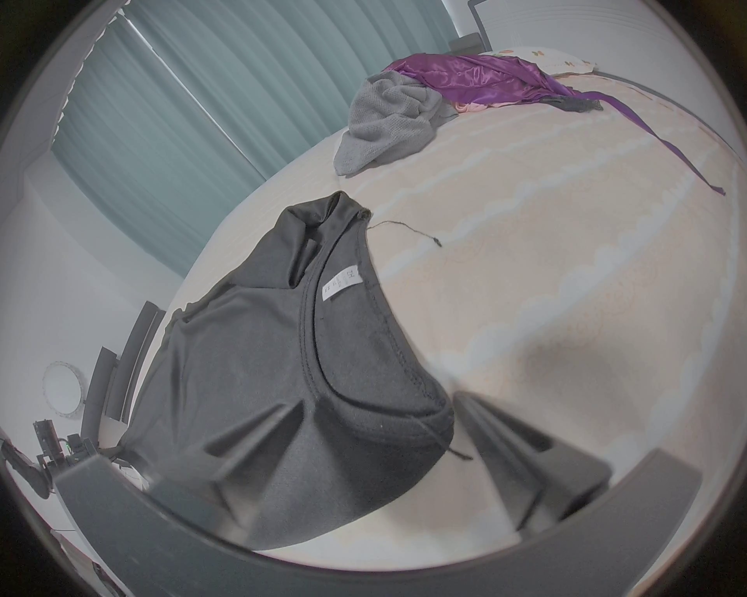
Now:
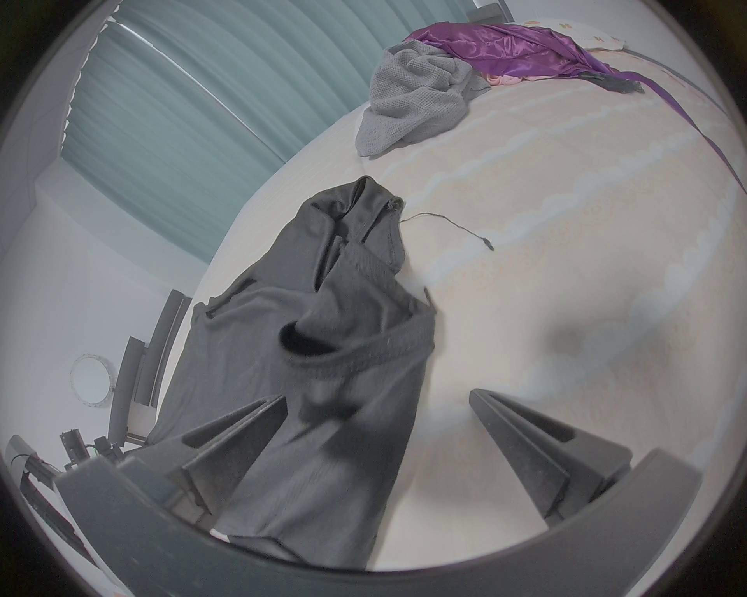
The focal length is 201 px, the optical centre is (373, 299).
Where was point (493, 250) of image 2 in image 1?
[441, 246]
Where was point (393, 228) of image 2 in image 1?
[360, 234]
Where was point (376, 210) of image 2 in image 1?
[346, 219]
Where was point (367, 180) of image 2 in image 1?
[340, 194]
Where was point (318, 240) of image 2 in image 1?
[293, 245]
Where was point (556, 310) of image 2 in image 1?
[494, 289]
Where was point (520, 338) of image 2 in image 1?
[463, 313]
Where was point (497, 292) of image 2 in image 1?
[443, 279]
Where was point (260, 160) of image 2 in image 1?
[241, 175]
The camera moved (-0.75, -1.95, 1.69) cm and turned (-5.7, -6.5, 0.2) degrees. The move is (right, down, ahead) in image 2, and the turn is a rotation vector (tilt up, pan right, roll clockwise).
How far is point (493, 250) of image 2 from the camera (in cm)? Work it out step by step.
In image 1: (441, 246)
Lens distortion: too large to triangulate
Depth ≈ 9.9 cm
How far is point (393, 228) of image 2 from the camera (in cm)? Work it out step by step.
In image 1: (360, 234)
Lens distortion: small
With the camera's turn undone = (360, 234) rotated by (5.7, 6.5, -0.2) degrees = (383, 211)
Parallax in y = 211 - 228 = -17 px
Pixels from centre = 211 - 299 = -88 px
Depth = (focal length · move down - pixels from centre · move ahead) / parallax = (201 · (-1.95) - (-88) · 1.69) / (-17) = (-391.95 - (-148.72)) / (-17) = -243.23 / (-17) = 14.3 cm
